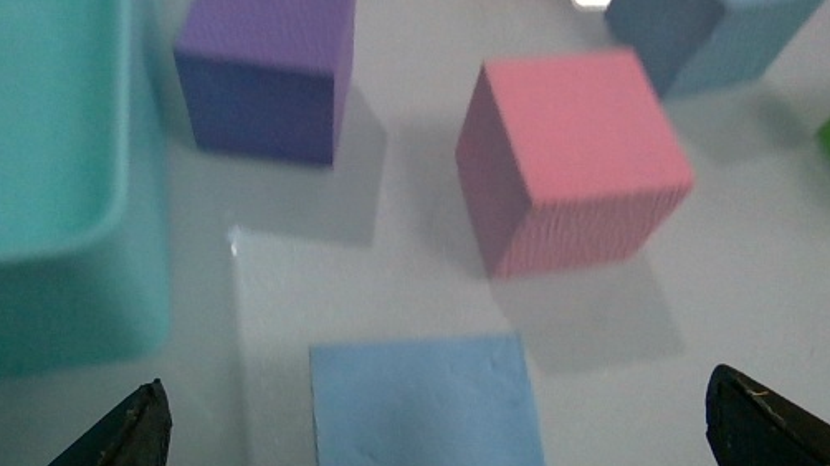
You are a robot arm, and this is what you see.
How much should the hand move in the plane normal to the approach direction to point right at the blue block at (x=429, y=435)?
Right 0.010 m, down 0.064 m.
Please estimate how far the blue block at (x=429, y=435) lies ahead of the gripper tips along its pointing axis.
0.047 m.
